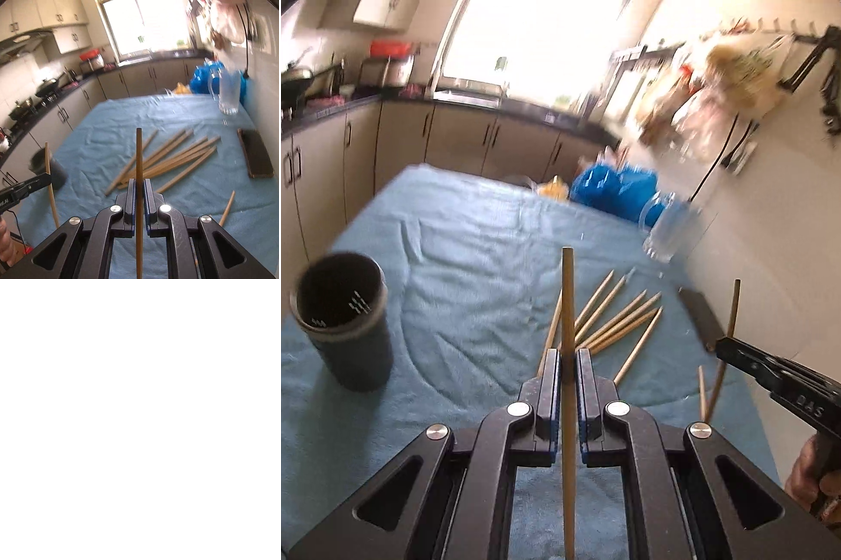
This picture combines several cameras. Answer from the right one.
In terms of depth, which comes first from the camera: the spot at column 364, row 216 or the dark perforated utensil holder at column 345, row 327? Going with the dark perforated utensil holder at column 345, row 327.
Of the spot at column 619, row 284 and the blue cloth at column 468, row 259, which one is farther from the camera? The spot at column 619, row 284 is further away.
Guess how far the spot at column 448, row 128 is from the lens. It's about 1194 millimetres away.
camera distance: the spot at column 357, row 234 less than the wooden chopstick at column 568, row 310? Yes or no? No
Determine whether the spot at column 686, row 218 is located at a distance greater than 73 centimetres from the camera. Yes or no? No
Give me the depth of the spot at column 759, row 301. About 487 millimetres from the camera.
